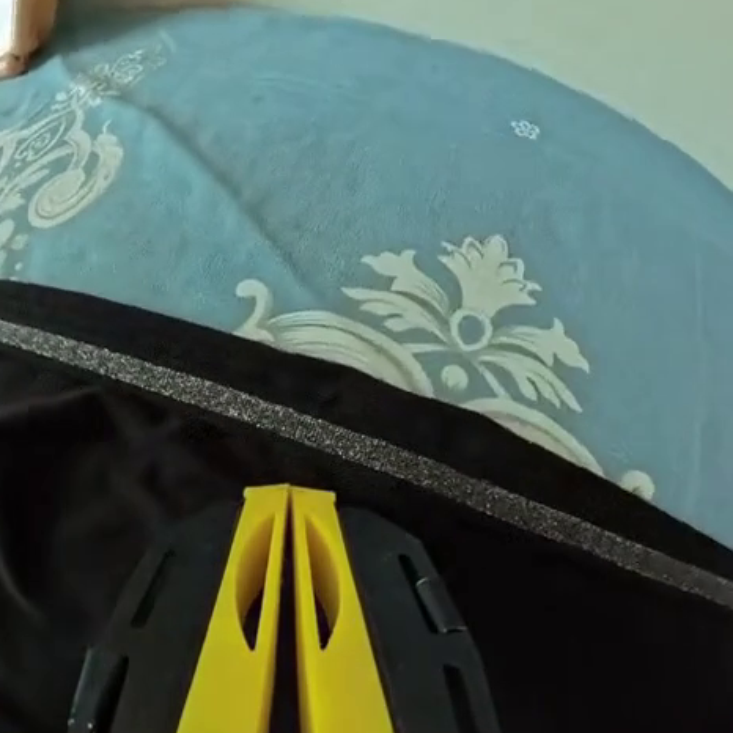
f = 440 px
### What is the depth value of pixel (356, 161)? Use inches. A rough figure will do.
Roughly 14 inches.

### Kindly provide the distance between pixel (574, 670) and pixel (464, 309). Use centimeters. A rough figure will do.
Just about 23 centimeters.

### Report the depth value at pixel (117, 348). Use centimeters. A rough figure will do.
26 centimeters from the camera.

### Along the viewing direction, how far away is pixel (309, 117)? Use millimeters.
That's 390 millimeters.

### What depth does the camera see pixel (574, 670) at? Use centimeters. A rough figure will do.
Close to 20 centimeters.

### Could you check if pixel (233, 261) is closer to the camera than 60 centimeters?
Yes

